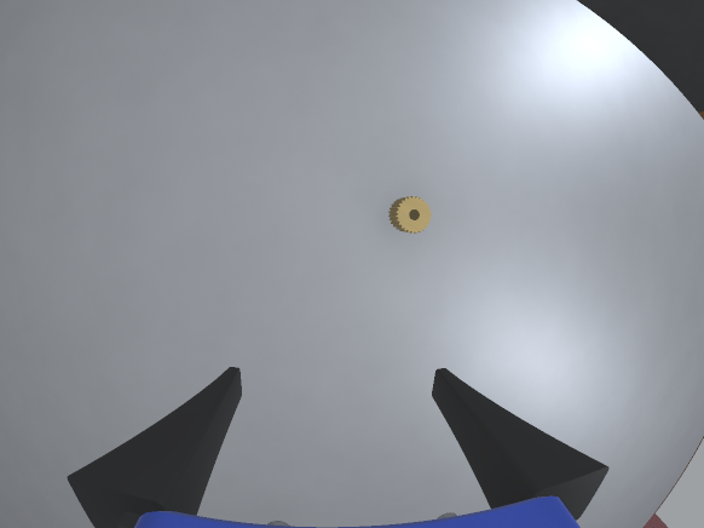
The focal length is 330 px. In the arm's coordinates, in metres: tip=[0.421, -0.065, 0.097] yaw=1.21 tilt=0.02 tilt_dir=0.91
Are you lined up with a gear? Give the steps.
Gear: pixel (416, 214)
Going straight down, the gripper lands at: (332, 337)
Error right in the picture ≈ 0.044 m
Error up in the picture ≈ 0.076 m
Picture right, in the arm's axes = (cos(yaw), sin(yaw)) = (cos(1.21), sin(1.21)) = (0.353, 0.936)
Picture up, in the arm's axes = (-sin(yaw), cos(yaw)) = (-0.936, 0.353)
Move = error right × picture right + error up × picture up = 0.044 × (0.353, 0.936) + 0.076 × (-0.936, 0.353) = (-0.056, 0.068) m
New position = tip + move = (0.421, -0.065) + (-0.056, 0.068) = (0.365, 0.003) m
Distance to move = √((-0.056)² + 0.068²) = 0.088 m
Lined up (within 0.02 m)? 0.088 ≥ 0.02, so no
